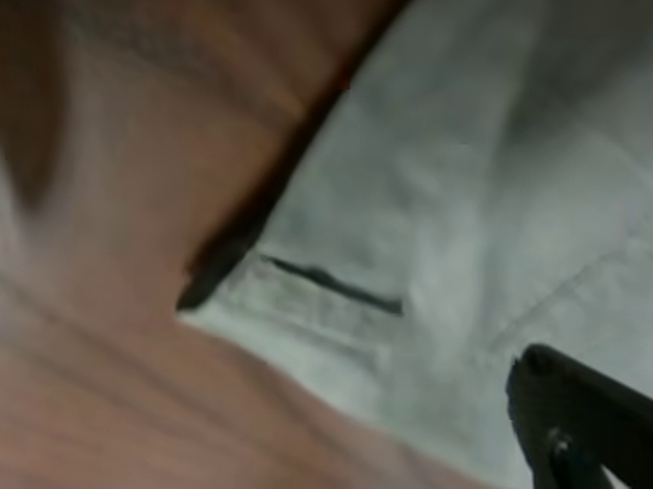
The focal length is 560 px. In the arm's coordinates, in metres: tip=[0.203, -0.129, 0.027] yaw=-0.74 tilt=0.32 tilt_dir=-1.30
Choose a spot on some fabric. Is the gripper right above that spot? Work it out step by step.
Fabric: at (536, 198)
Going straight down, the gripper lands at: (193, 231)
Error right in the picture ≈ 0.092 m
Error up in the picture ≈ -0.006 m (as if seen from straight overhead; perspective puts the point's pixel above the landing spot)
Picture right, in the arm's axes = (cos(yaw), sin(yaw)) = (cos(-0.74), sin(-0.74)) = (0.738, -0.674)
Picture up, in the arm's axes = (-sin(yaw), cos(yaw)) = (0.674, 0.738)
Move = error right * picture right + error up * picture up = 0.092 * (0.738, -0.674) + (-0.006) * (0.674, 0.738) = (0.064, -0.066) m
Target = tip + move = (0.203, -0.129) + (0.064, -0.066) = (0.267, -0.195) m
Distance to move = sqrt(0.064^2 + (-0.066)^2) = 0.092 m
Lined up (within 0.02 m)? 0.092 >= 0.02, so no
